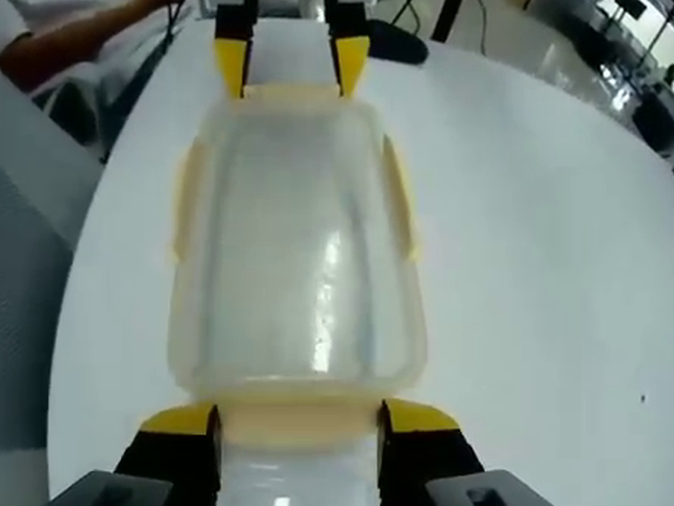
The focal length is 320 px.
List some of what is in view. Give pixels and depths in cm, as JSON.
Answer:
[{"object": "container", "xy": [299, 241], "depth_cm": 18.8}]

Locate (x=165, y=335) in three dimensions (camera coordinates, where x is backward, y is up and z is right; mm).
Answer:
(-185, -55, -111)

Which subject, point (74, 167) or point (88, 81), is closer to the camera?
point (74, 167)

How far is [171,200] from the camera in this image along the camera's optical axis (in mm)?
223

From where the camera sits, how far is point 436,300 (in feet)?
0.745

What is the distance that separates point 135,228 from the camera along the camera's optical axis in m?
0.209

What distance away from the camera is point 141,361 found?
17.5cm

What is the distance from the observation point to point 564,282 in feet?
0.845

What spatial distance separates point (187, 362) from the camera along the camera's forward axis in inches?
6.51

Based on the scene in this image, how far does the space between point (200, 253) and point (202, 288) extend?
0.071ft

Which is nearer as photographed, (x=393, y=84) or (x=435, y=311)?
(x=435, y=311)

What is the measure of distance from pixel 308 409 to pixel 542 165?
366 mm

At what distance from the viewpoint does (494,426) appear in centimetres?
19.6

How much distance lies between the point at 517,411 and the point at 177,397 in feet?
0.817

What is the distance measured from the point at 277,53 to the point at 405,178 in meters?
0.212

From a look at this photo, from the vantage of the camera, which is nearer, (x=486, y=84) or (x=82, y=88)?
(x=486, y=84)

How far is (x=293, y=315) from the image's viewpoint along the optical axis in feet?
0.574

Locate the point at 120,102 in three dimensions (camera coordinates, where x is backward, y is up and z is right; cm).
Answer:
(-49.6, 31.6, -43.5)
